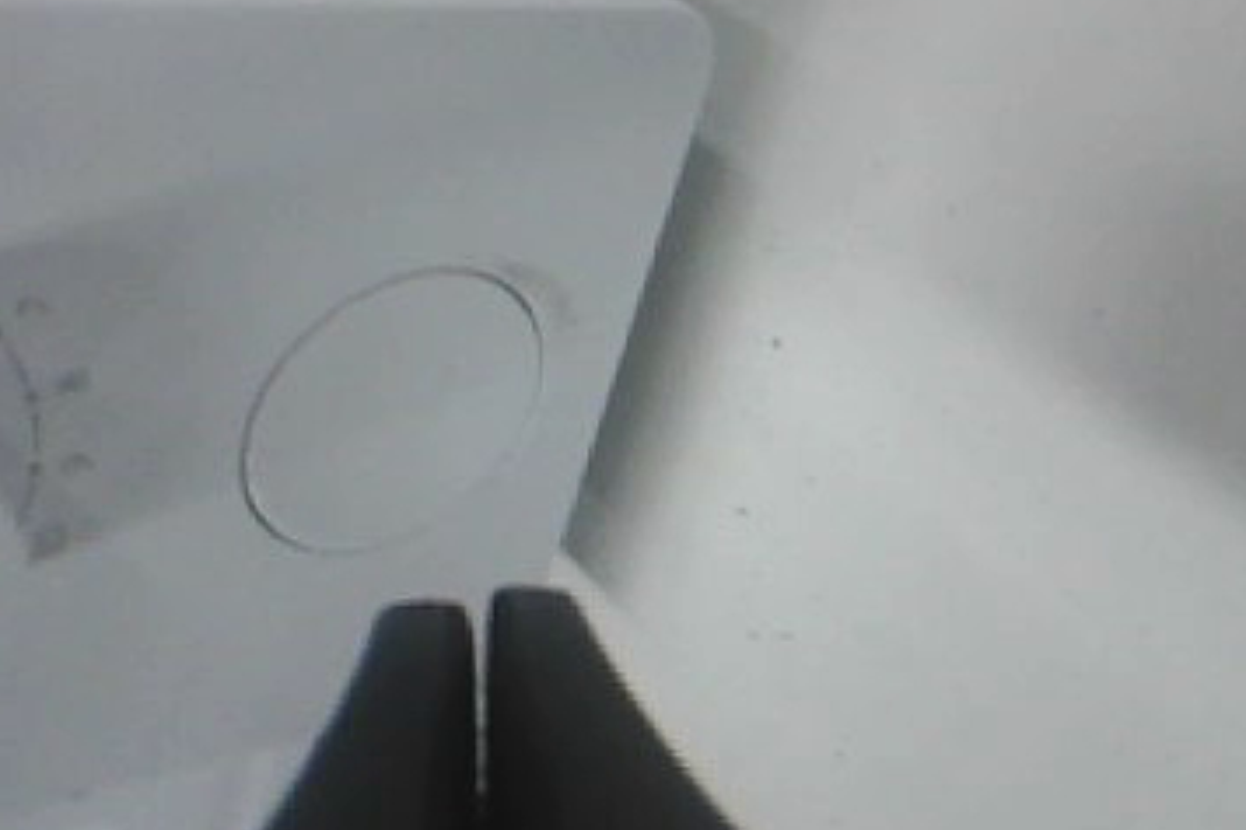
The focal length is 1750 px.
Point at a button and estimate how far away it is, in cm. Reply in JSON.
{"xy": [393, 407], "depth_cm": 17.8}
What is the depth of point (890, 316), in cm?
18.2
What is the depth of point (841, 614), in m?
0.189
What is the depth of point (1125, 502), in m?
0.158
